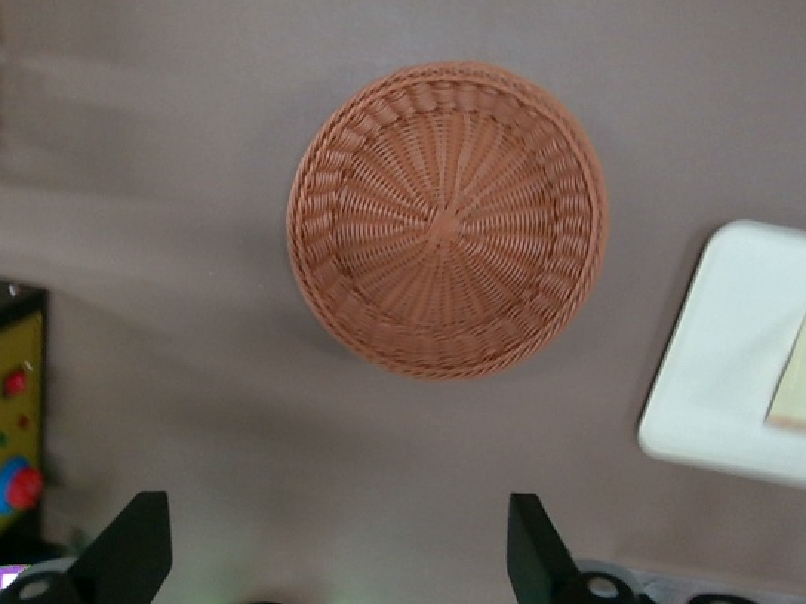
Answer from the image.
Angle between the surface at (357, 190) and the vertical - 87°
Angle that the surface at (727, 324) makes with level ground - 0°
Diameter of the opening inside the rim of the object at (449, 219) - 27.4 centimetres
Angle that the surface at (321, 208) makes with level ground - 54°
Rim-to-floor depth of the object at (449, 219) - 4.4 centimetres
